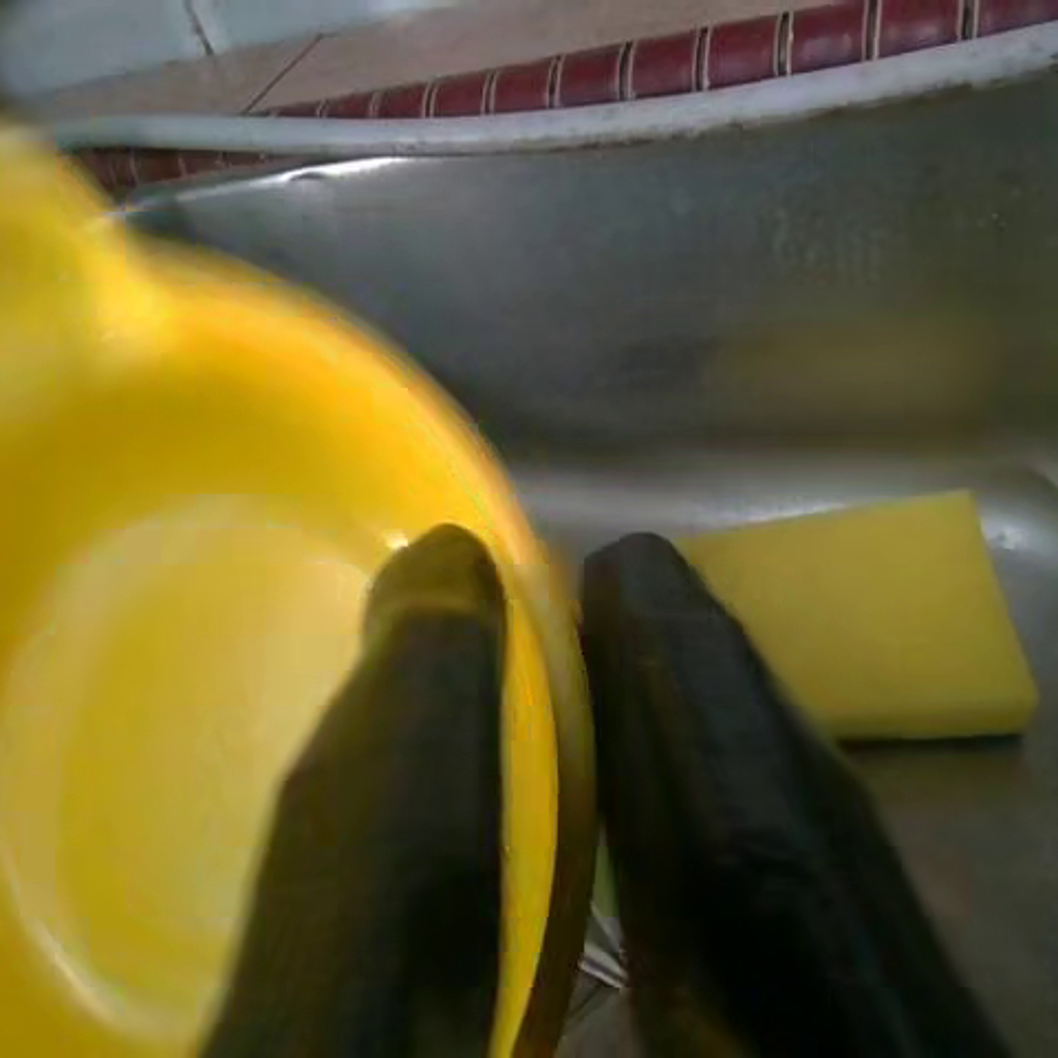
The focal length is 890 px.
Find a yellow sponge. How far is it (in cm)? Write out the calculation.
Position in the image: (878, 618)
Edge pixels: (840, 509), (878, 740)
Apparent span = sqrt((878 - 840)**2 + (740 - 509)**2) = 234 px
Actual span ~ 6.7 cm
Depth = focal length * actual span / apparent span = 890 * 6.7 / 234 = 25.5 cm
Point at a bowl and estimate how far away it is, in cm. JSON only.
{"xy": [106, 660], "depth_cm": 14.4}
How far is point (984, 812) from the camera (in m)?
0.23
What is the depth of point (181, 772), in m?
0.14
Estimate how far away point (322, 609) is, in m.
0.13
